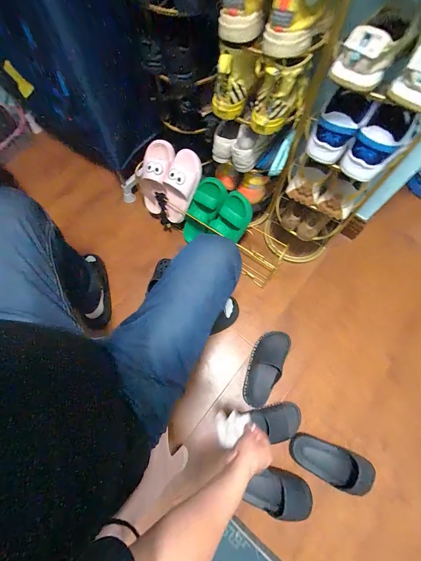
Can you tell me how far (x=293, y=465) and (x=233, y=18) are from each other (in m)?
1.074

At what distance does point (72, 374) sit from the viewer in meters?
0.409

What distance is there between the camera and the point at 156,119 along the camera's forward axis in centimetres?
80.2

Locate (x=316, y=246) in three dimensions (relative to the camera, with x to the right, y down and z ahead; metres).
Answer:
(0.401, -0.130, 0.952)

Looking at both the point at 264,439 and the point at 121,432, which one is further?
the point at 264,439

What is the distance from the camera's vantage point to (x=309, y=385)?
2.811 ft

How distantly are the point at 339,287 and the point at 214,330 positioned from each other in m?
0.488

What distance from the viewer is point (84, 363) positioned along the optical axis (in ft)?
1.375

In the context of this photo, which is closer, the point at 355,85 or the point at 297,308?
the point at 355,85

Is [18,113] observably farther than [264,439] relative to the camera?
Yes

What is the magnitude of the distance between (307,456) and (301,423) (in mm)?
97

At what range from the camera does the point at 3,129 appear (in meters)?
1.114

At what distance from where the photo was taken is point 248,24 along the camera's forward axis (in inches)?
18.26

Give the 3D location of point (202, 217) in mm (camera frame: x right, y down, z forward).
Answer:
(-29, -228, 902)

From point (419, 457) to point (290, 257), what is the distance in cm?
72.2

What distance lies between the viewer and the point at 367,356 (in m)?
0.844

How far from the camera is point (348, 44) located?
395mm

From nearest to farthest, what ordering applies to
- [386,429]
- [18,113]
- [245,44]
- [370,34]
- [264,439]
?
[370,34], [245,44], [264,439], [386,429], [18,113]

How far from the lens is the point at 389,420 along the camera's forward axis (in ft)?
2.540

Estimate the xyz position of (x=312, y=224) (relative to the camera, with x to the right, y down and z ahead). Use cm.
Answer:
(32.0, -17.7, 78.6)

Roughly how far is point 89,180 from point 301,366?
108.2 cm

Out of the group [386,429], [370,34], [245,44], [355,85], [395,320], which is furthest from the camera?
[395,320]

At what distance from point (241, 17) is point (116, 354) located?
632 mm
